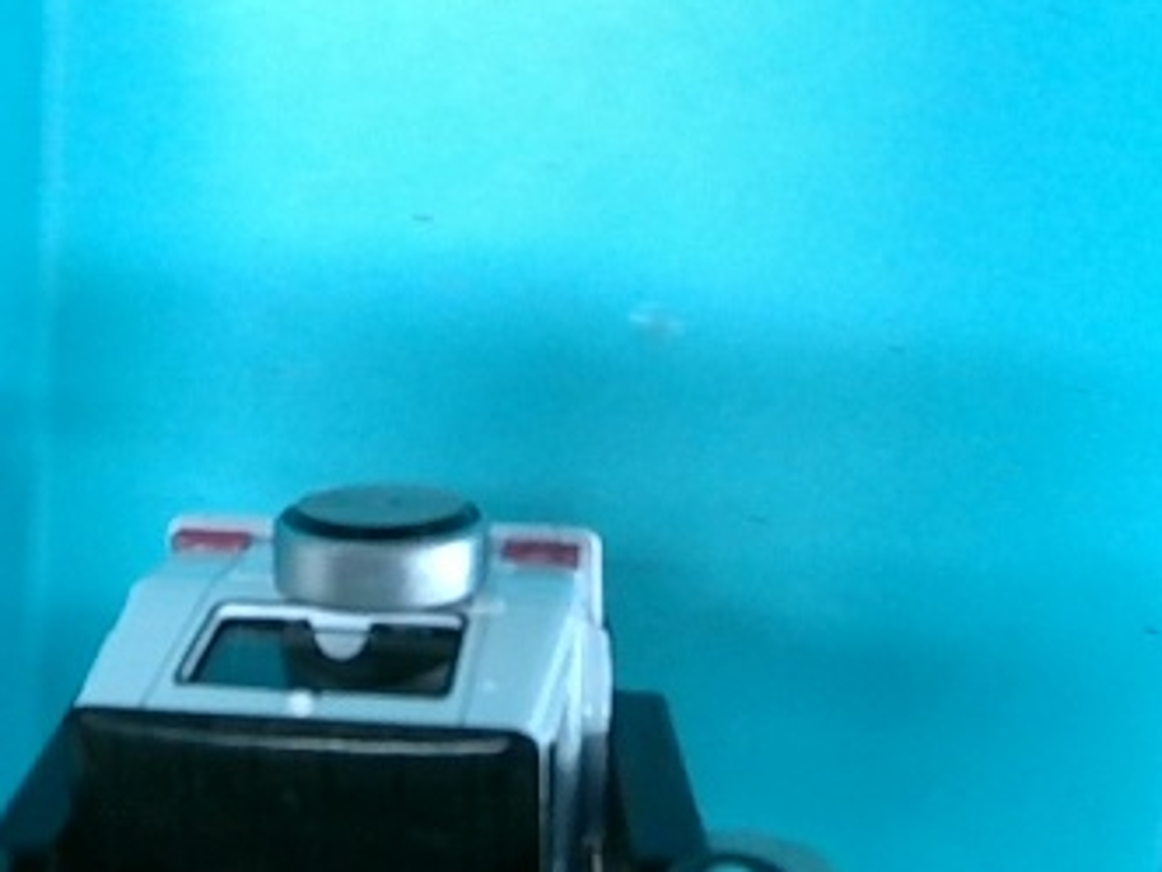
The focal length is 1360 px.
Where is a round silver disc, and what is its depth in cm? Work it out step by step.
Position in the image: (358, 548)
Endpoints: (274, 546), (484, 546)
Size in the image = 484 - 274 = 210 px
Real size ≈ 2.1 cm
Depth = focal length * real size / size in the image = 1360 * 2.1 / 210 = 13.6 cm
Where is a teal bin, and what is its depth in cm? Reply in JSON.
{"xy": [792, 5], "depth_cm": 23.2}
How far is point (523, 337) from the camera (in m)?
0.238
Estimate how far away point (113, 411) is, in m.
0.236
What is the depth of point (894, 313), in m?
0.240
